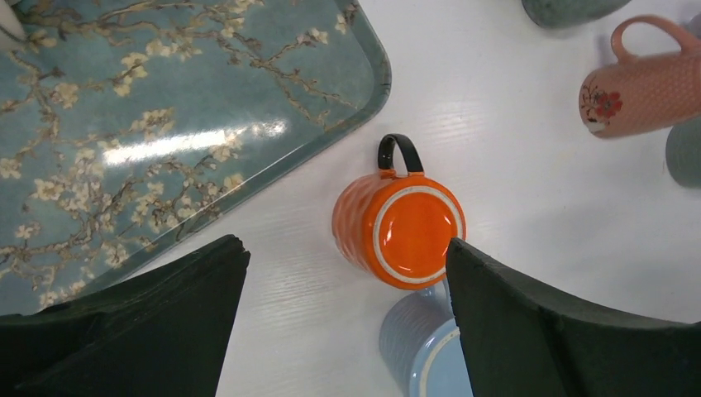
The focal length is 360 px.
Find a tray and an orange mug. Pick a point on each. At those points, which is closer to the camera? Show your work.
Tray: pixel (176, 98), depth ≈ 27.5 cm
Orange mug: pixel (398, 221), depth ≈ 25.0 cm
Comparison: 25.0 < 27.5
Answer: orange mug
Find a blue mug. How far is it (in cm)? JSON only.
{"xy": [419, 332], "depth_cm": 27.6}
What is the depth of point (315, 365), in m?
0.323
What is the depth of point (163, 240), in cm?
27.9
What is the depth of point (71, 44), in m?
0.253
